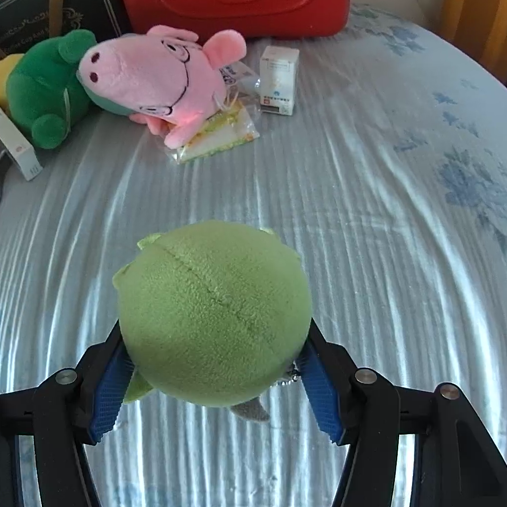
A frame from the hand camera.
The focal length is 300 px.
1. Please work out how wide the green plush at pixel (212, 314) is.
6.4 centimetres.
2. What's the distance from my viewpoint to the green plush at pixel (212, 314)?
8.5 centimetres.
